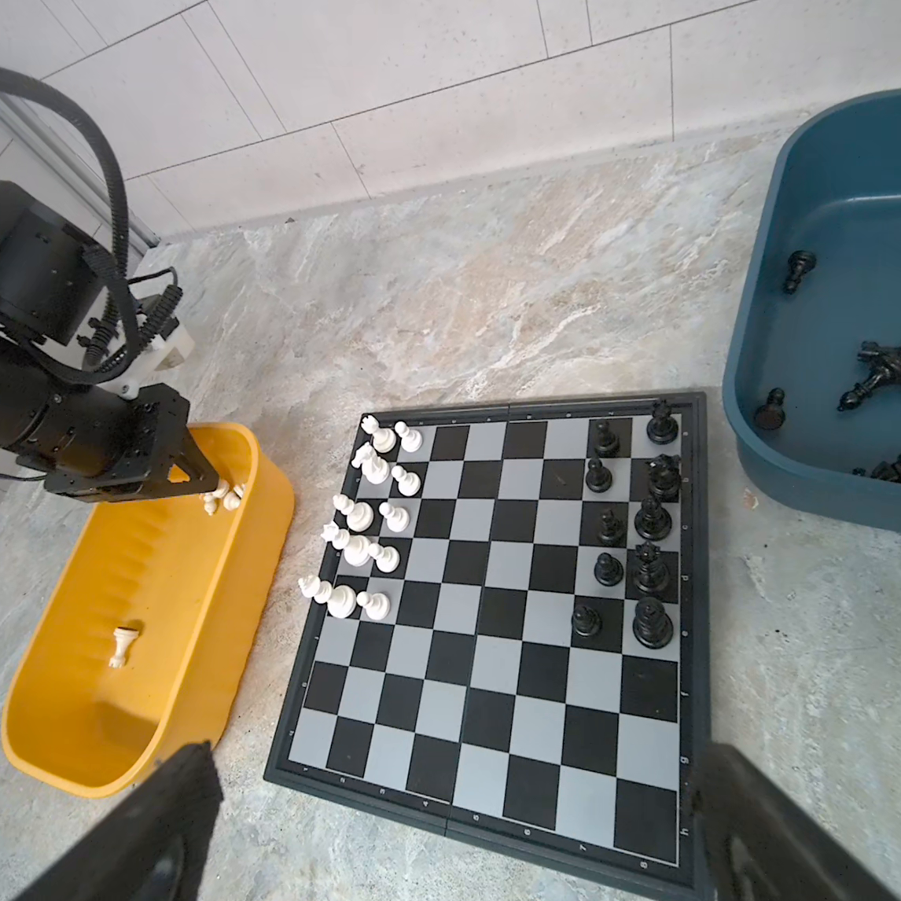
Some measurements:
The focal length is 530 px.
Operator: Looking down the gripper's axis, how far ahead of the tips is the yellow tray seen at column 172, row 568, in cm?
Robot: Something like 32.1cm.
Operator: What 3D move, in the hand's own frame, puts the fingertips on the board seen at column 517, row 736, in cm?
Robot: It's 3.8cm right, 15.8cm down and 13.3cm forward.
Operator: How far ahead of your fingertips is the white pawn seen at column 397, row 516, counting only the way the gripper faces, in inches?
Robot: 9.9in from the fingertips.
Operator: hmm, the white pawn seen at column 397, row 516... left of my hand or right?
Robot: Easy: left.
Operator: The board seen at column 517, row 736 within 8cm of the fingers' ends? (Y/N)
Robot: N
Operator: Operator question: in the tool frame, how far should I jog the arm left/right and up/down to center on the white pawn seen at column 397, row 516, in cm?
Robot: Move the gripper 3.3cm left and 10.1cm down.
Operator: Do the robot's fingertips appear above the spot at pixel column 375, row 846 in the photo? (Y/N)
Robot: Y.
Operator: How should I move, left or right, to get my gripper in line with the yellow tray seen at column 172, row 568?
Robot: Left, no doubt.
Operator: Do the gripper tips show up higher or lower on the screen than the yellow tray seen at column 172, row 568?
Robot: In the frame, the gripper tips appear lower than the yellow tray seen at column 172, row 568.
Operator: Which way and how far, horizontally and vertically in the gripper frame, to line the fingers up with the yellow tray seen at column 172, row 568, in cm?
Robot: You'd move 23.9cm left and 19.1cm down.
